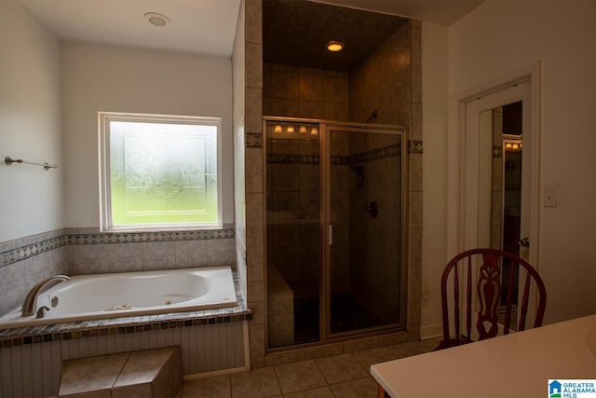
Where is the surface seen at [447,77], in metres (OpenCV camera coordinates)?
(1.25, -1.01, 2.31)

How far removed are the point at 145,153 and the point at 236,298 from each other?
1699 mm

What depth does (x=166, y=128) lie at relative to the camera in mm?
2742

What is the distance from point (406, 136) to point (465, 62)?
27.4 inches

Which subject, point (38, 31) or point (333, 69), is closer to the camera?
point (38, 31)

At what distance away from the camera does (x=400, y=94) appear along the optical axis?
2.35 meters

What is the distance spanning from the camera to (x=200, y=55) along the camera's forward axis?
272 cm

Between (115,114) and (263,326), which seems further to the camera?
(115,114)

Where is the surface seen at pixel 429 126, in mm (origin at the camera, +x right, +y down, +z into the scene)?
(1093, -602, 2297)

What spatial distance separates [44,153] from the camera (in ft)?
7.23

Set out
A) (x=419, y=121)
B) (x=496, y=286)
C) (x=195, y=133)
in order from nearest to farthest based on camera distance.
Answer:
(x=496, y=286), (x=419, y=121), (x=195, y=133)

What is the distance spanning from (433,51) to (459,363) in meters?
2.33

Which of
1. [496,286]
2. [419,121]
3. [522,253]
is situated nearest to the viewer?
[496,286]

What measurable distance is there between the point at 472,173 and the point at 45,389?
10.6 ft

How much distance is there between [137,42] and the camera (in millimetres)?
2479

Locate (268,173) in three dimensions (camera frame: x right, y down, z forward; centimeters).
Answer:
(-22, -19, 206)

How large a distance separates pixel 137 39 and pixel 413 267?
3075 mm

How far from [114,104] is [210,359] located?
2.32m

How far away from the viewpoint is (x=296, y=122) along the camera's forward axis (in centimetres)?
205

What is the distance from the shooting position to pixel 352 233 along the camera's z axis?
2.42 meters

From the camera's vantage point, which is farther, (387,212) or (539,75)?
(387,212)

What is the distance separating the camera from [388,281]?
2.46 metres

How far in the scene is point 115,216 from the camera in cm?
265
